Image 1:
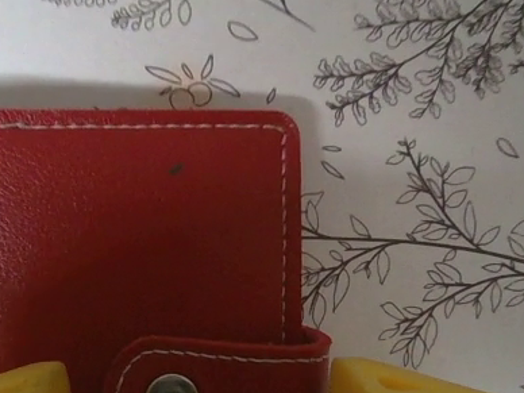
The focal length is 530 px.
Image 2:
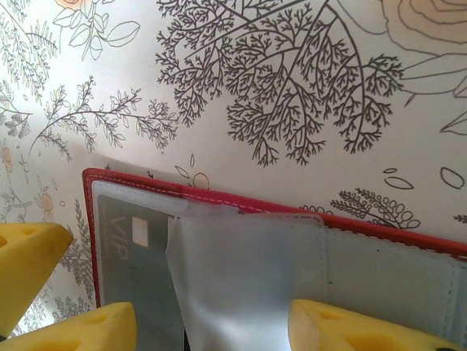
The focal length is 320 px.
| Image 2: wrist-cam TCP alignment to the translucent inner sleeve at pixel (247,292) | Right 1.1 cm; up 0.2 cm |
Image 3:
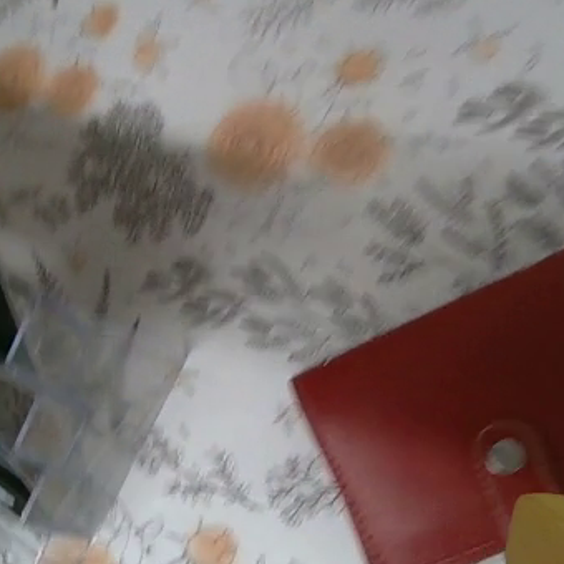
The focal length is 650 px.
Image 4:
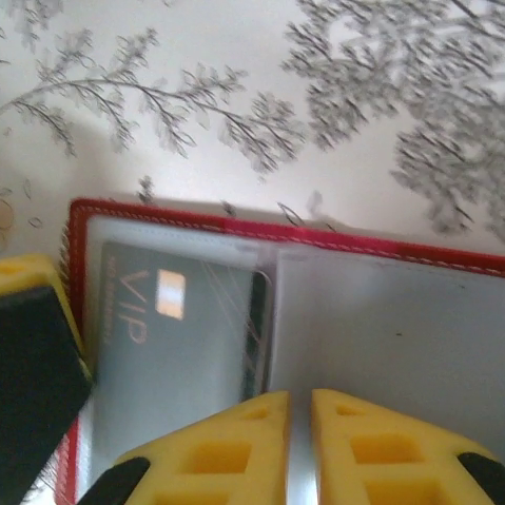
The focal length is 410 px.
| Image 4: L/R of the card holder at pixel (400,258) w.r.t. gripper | Right |
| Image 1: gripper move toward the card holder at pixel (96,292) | Left 1.9 cm; up 1.4 cm; forward 0.9 cm |
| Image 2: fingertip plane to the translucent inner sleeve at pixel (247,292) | 0.7 cm |
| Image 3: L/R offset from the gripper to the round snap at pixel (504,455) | Right 8.4 cm |
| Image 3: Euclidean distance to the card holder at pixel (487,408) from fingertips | 13.5 cm |
